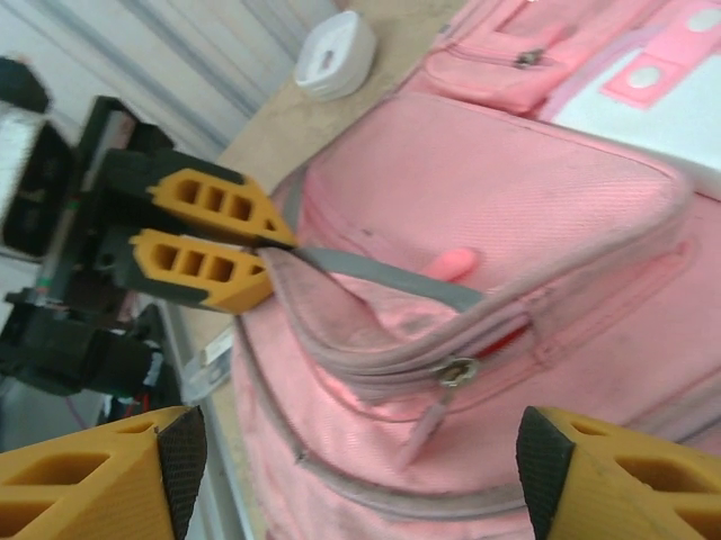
- Camera-to-spot at pixel column 46, row 209 range (cm)?
- about 16.8 centimeters
- What's the camera's distance to the spot at pixel column 479, row 209 (cm)?
- about 19.6 centimeters
- Measure how much further back the spot at pixel column 472, row 35 is relative to the spot at pixel column 196, row 425. Give it in cm.
- about 21.1 centimeters
- Distance of the spot at pixel column 113, row 120 from camera < 10 centimeters?
- no
- Need depth of the spot at pixel column 217, row 213 from the camera. Give it in cm.
- about 19.4 centimeters
- camera to the spot at pixel column 630, row 449 distance pls
Give it in cm.
- about 7.2 centimeters
